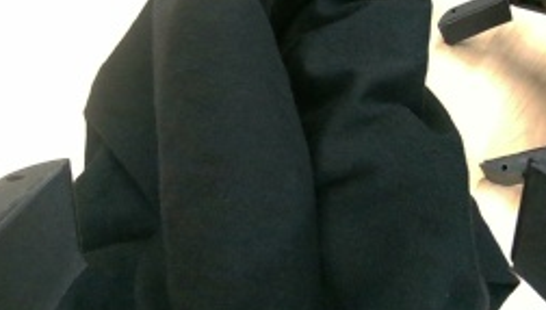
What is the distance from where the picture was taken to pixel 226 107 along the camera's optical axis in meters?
0.126

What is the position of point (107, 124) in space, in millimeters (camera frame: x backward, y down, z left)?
(-195, -13, 70)

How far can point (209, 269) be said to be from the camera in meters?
0.119

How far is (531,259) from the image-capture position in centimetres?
9.1

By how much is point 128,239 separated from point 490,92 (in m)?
0.232

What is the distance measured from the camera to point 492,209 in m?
0.252

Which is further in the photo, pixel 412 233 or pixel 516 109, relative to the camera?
pixel 516 109

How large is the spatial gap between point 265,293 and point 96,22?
0.193m

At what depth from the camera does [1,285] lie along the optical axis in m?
0.067

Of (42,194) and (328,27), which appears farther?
(328,27)

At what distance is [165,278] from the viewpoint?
13.4 centimetres

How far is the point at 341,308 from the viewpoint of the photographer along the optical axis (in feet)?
0.396

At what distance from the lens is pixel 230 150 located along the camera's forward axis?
12.4 centimetres

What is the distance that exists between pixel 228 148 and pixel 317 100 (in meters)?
0.035

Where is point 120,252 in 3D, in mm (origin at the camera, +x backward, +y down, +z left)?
(-165, 34, 54)

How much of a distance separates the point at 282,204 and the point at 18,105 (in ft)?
0.525

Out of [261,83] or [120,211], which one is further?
[120,211]

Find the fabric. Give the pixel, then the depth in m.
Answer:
(276,174), 0.124 m
